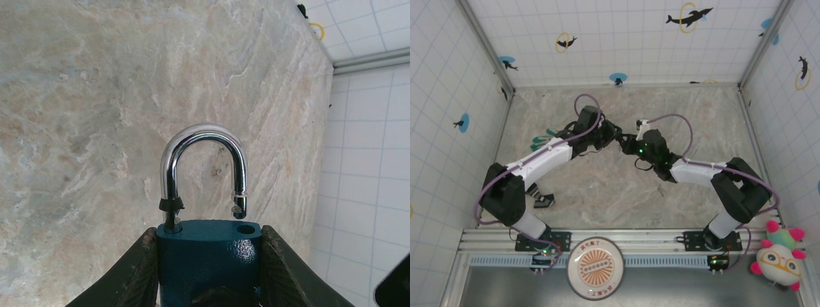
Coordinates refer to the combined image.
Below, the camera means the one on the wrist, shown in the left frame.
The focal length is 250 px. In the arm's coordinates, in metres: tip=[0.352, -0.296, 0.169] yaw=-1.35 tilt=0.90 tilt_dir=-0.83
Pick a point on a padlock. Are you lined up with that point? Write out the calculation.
Padlock: pixel (211, 262)
Spot straight below the gripper: (61, 186)
Error right in the picture ≈ -0.011 m, after correcting for the viewing angle (in raw pixels, the point is right of the landing spot)
Error up in the picture ≈ -0.001 m
Picture right, in the arm's axes = (cos(yaw), sin(yaw)) = (cos(-1.35), sin(-1.35)) = (0.219, -0.976)
Picture up, in the arm's axes = (-sin(yaw), cos(yaw)) = (0.976, 0.219)
Move = error right × picture right + error up × picture up = -0.011 × (0.219, -0.976) + (-0.001) × (0.976, 0.219) = (-0.003, 0.011) m
Target = tip + move = (0.352, -0.296) + (-0.003, 0.011) = (0.349, -0.285) m
Distance to move = √((-0.003)² + 0.011²) = 0.011 m
Lined up (within 0.02 m)? 0.011 < 0.02, so yes
